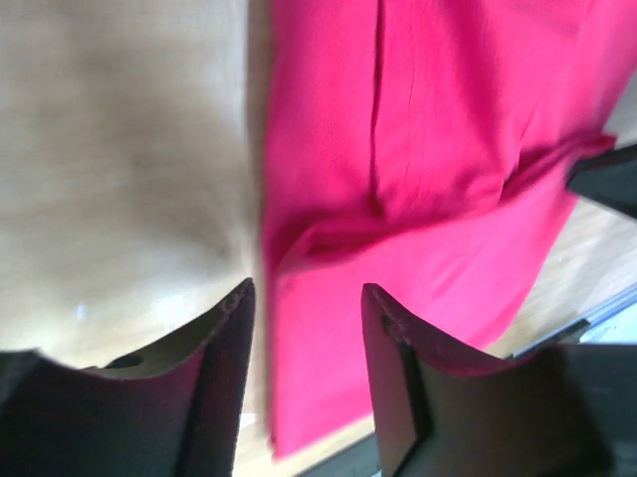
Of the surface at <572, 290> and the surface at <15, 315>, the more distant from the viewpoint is the surface at <572, 290>.
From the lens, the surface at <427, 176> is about 17.5cm away.
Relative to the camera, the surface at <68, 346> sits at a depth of 13.8cm.
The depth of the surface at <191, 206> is 13.0cm.
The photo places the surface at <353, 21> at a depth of 11.8cm.
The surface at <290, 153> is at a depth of 13.4cm.
